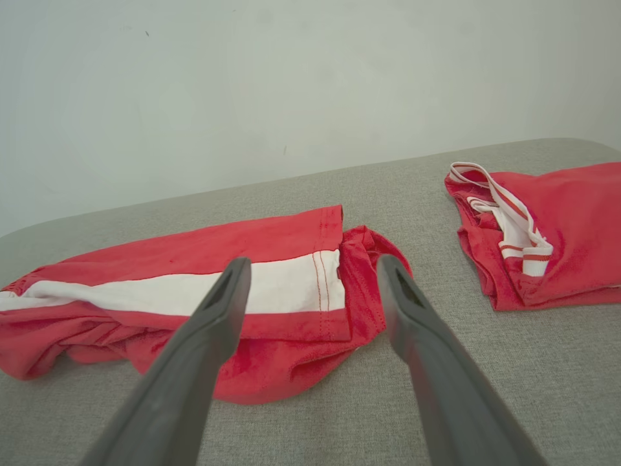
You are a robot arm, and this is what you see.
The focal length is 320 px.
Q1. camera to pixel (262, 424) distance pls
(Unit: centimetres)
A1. 18.2 cm.

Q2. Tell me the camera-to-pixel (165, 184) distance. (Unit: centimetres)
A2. 72.7 cm.

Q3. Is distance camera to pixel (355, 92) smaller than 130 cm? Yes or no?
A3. Yes.

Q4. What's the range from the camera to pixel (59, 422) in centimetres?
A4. 21.5 cm.

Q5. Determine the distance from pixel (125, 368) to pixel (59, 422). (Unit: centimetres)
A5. 5.4 cm.

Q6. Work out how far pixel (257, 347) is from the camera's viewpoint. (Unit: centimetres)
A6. 19.8 cm.

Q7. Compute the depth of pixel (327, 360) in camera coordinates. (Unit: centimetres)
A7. 18.9 cm.

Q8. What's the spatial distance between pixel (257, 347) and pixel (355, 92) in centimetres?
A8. 52.1 cm.

